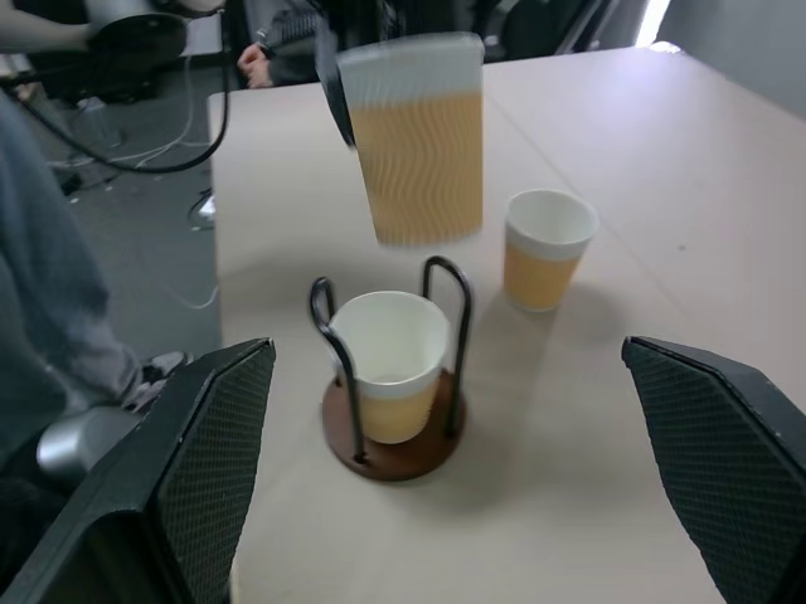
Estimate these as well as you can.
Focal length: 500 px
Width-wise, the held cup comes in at 2.2 inches.
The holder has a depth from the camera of 13.1 inches.
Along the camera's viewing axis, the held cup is 8.3 inches out.
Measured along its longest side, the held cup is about 3.4 inches.
